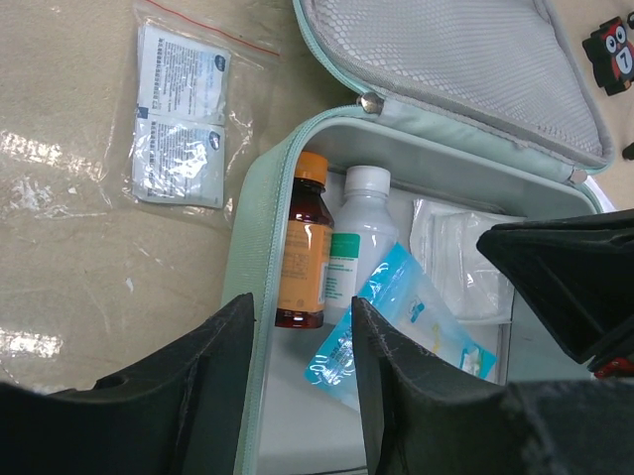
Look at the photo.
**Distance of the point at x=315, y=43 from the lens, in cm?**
The depth is 18.4 cm.

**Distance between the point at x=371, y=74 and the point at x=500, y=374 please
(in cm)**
Looks like 27.4 cm.

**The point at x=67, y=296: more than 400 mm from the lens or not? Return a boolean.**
false

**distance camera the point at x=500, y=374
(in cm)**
Approximately 32.6 cm.

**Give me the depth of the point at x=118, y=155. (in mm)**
Close to 216 mm.

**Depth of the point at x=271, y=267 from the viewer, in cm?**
16.9 cm from the camera.

